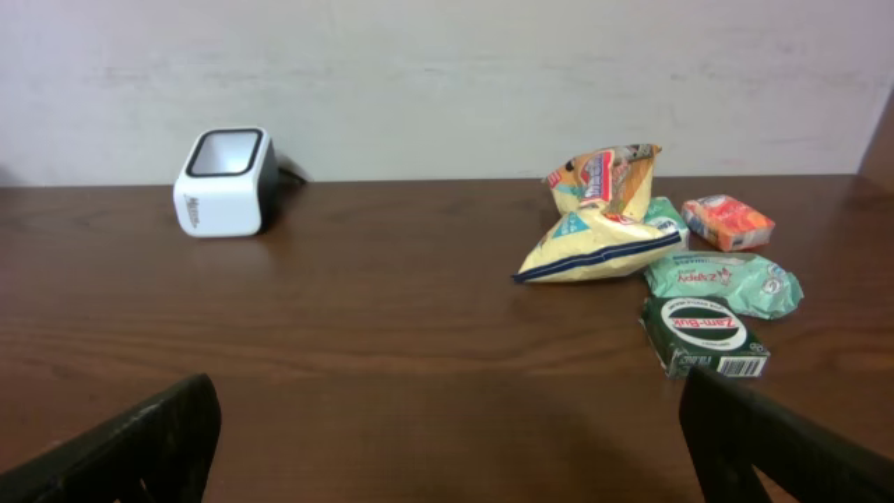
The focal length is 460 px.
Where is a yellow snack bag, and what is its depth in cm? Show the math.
Location: (597, 245)
Edges: (535, 248), (678, 233)
Size in pixels = sqrt((678 - 535)^2 + (248 - 233)^2) = 144 px
Actual size ≈ 11.3 cm
Distance = focal length * actual size / size in pixels = 460 * 11.3 / 144 = 36.1 cm
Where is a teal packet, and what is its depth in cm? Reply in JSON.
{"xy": [741, 278], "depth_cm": 36.9}
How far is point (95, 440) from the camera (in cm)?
6.6
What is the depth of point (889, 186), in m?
0.569
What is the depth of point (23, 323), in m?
0.379
